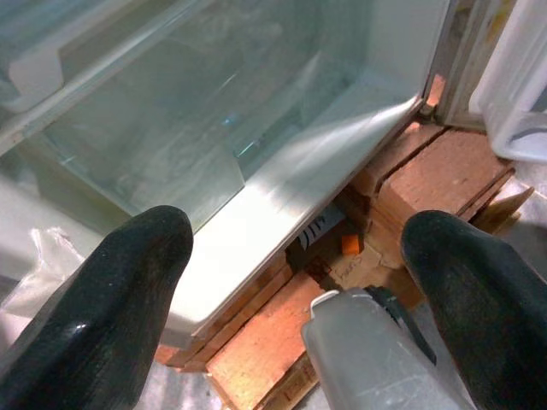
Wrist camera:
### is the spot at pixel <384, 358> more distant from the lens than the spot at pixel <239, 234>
nope

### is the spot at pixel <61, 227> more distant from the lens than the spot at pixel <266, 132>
nope

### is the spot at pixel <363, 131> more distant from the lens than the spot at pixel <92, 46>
yep

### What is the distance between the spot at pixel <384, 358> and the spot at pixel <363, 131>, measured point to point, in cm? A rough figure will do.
roughly 30 centimeters

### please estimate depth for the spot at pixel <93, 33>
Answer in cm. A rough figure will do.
roughly 20 centimeters

